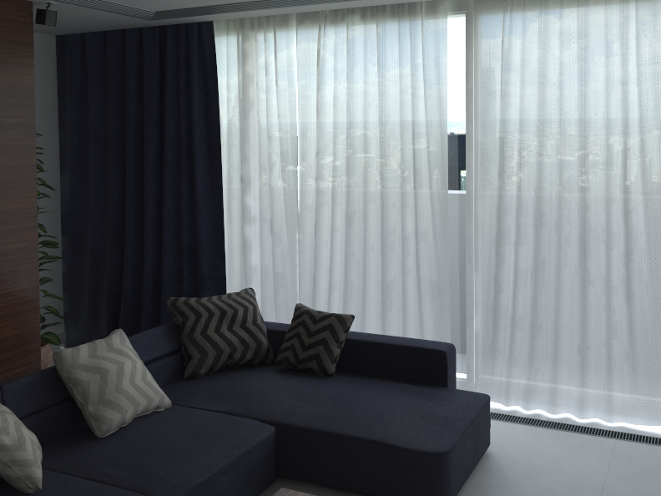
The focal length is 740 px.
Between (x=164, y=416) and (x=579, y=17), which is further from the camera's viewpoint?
(x=579, y=17)

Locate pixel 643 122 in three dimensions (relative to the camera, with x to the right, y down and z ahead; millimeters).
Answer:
(1776, -708, 4091)

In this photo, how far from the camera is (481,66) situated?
4461 mm

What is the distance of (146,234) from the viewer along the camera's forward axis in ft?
18.8

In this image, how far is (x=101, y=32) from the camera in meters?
5.73

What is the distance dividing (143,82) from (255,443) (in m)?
3.26

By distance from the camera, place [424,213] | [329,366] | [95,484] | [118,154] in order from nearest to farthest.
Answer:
[95,484] → [329,366] → [424,213] → [118,154]

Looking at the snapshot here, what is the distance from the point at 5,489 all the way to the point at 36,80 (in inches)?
147

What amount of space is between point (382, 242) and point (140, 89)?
2304mm

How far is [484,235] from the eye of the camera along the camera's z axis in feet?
15.2

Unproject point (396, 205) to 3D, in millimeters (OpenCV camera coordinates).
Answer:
(445, -284, 4941)

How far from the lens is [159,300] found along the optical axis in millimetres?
5865

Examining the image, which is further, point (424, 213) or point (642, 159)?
point (424, 213)

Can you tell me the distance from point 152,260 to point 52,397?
88.9 inches

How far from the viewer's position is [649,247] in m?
4.19

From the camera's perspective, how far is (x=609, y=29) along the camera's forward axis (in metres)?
4.10

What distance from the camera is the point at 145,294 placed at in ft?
19.0

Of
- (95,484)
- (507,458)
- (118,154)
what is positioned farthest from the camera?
(118,154)

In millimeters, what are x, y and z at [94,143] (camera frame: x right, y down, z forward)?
(-1886, -838, 5875)

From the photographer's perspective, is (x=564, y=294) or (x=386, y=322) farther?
(x=386, y=322)

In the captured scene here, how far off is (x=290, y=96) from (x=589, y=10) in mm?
2071

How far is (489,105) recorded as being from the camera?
4.48 metres

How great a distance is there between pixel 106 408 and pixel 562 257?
8.72ft
